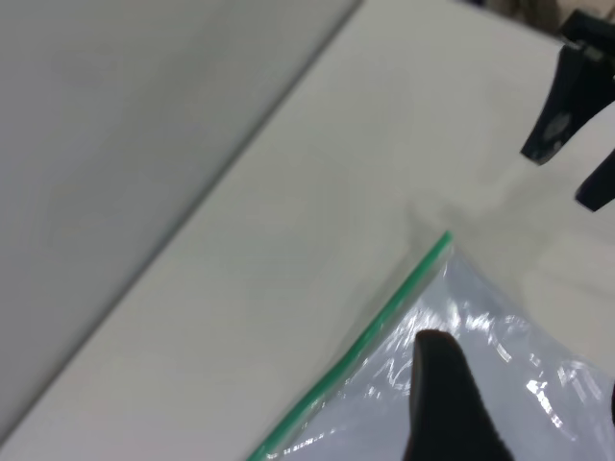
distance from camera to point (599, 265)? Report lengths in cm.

54.4 cm

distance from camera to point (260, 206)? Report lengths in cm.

58.1 cm

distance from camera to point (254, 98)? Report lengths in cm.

59.5 cm

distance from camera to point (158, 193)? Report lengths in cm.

53.0 cm

